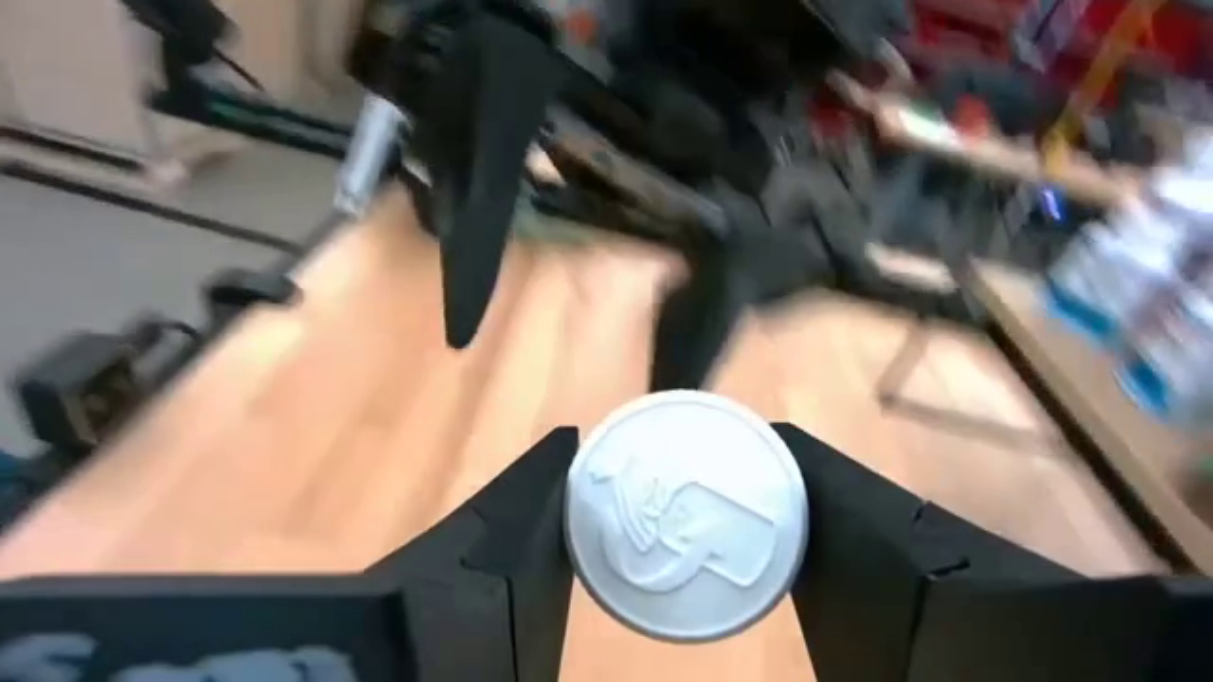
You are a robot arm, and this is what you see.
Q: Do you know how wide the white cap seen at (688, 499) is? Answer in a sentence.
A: My estimate is 33 millimetres.
